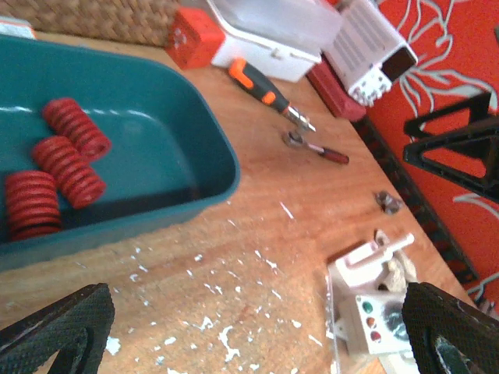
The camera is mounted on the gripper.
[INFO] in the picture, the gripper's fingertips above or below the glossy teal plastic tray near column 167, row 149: below
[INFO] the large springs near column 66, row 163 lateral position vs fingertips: 5.7 inches left
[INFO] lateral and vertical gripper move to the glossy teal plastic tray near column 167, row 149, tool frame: 3.9 inches left, then 1.2 inches down
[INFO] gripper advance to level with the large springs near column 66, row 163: 5.5 inches
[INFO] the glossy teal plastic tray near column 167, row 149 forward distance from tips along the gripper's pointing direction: 9.6 inches
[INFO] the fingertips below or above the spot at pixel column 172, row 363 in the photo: above
